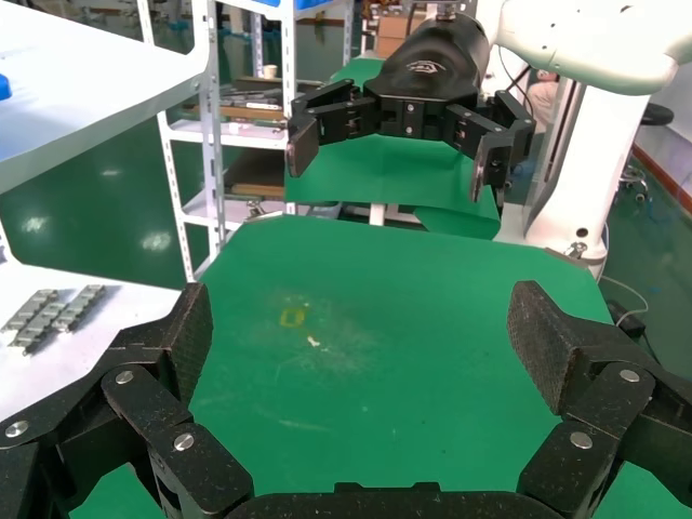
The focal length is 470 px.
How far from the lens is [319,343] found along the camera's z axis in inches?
23.22

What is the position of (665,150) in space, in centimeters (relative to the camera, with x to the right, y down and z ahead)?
(240.1, -81.8, 362.9)

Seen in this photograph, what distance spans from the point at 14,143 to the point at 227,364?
12.26 inches

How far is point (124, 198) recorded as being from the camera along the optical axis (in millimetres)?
2684

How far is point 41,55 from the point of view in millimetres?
565

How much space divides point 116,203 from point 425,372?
8.319 ft

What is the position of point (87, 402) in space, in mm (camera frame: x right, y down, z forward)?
(-57, 31, 99)

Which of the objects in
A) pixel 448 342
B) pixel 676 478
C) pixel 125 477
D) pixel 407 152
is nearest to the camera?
pixel 676 478

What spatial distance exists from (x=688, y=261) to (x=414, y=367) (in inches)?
112.36

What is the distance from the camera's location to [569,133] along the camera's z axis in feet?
6.034

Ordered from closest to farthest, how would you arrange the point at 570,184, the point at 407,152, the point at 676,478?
the point at 676,478 → the point at 407,152 → the point at 570,184

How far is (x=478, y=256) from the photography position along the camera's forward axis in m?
0.795

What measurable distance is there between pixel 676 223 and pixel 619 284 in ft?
3.635

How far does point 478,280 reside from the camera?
734mm

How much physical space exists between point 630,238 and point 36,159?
3232 millimetres

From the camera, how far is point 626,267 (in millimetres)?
2623

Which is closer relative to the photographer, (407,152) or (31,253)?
(407,152)

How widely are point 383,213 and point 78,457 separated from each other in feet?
4.975

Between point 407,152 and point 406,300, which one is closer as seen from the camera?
point 406,300

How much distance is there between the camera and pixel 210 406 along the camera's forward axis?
0.495 metres

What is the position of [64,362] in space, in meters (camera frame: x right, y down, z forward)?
(-0.416, 0.153, 0.671)

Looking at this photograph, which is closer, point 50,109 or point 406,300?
point 50,109

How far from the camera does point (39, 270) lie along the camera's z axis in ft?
2.804
